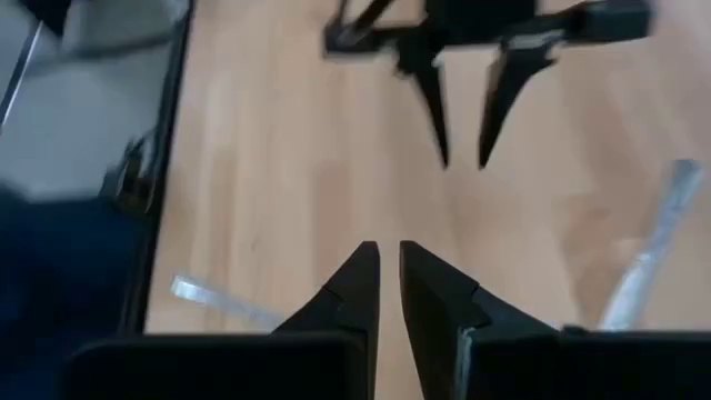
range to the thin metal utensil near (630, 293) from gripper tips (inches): 11.9
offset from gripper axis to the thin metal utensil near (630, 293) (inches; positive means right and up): (8.8, -5.0)
